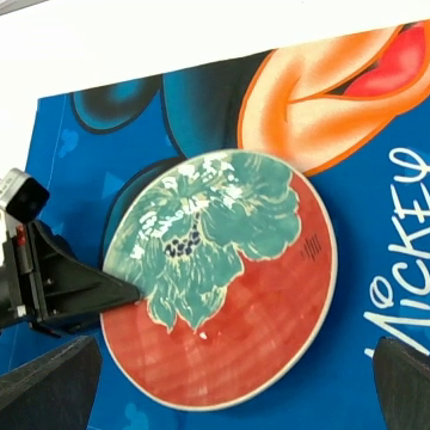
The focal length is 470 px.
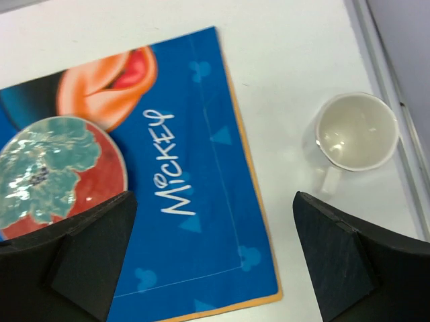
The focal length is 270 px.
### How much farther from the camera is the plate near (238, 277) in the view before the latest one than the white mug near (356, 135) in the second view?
8 cm.

